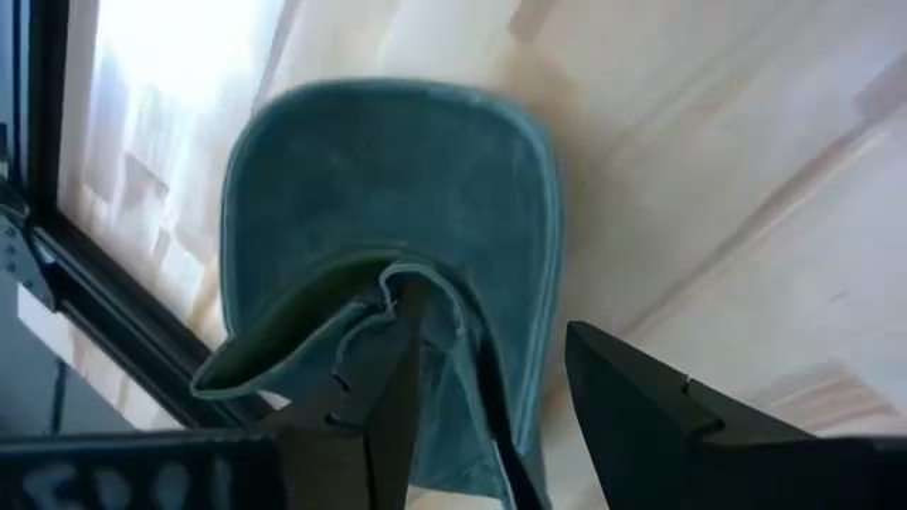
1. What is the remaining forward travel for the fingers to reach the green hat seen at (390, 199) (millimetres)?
113 millimetres
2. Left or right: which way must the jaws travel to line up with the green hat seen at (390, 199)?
left
